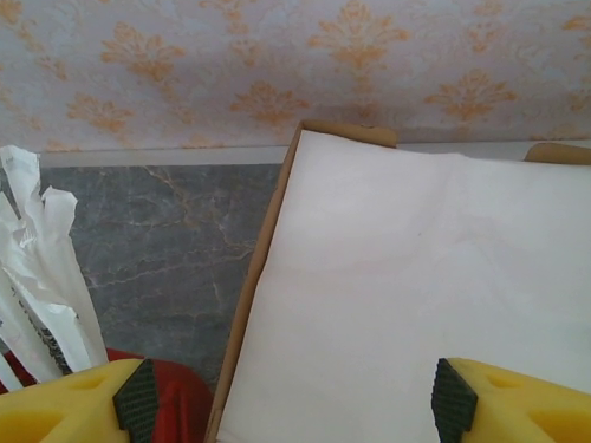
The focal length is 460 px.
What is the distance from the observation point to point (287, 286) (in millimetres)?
280

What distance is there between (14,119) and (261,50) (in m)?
0.24

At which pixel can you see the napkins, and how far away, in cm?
(440, 280), 26.5 cm

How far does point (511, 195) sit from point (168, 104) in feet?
0.82

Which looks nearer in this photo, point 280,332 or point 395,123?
point 280,332

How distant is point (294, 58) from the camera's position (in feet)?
0.96

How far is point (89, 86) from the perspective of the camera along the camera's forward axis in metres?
0.34

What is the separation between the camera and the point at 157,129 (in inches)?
15.11

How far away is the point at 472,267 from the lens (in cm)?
26.4

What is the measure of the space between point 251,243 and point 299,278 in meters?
0.07

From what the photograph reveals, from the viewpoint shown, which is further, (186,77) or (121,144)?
(121,144)

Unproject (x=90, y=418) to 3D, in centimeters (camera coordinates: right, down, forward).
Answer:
(-3.0, 2.9, 6.8)

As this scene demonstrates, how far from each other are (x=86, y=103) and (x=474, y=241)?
0.991 ft

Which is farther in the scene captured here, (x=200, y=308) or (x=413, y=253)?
(x=200, y=308)

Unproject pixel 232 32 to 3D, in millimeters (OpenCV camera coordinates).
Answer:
(-39, -115, 277)

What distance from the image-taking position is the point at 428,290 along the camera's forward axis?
26.4 cm

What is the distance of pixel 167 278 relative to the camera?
346 mm

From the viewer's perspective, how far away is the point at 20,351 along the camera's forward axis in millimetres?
180
